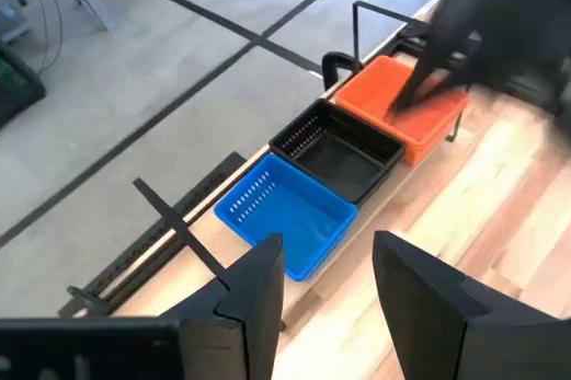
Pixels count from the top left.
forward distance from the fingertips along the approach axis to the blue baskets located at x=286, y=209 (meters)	0.376
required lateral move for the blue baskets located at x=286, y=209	left
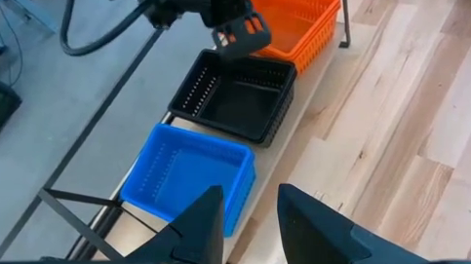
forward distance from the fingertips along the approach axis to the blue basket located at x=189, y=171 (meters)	0.325
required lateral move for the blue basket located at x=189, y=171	left
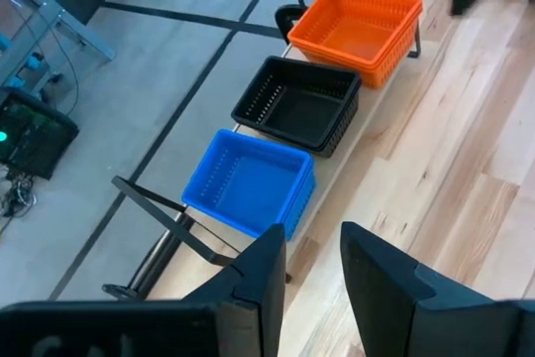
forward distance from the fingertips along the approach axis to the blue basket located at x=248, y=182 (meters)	0.349
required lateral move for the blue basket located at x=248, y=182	left
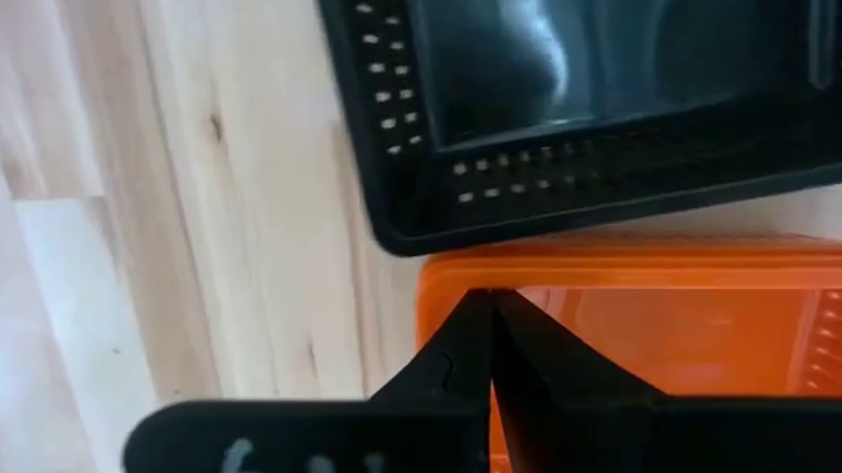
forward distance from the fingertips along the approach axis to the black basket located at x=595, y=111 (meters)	0.107
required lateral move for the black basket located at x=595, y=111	right
